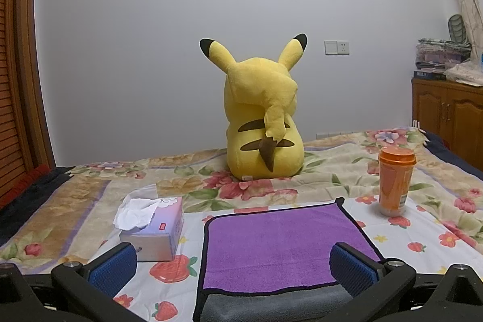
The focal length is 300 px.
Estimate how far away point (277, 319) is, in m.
0.33
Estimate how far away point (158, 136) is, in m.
1.84
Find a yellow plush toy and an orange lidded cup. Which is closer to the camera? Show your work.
Yellow plush toy: pixel (261, 114), depth: about 83.2 cm
Orange lidded cup: pixel (396, 181), depth: about 53.3 cm
Comparison: 53.3 < 83.2
Closer to the camera: orange lidded cup
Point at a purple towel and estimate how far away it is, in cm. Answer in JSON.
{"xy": [273, 247], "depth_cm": 50.1}
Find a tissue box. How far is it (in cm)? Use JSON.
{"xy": [156, 227], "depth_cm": 48.7}
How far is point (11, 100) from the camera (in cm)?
74.2
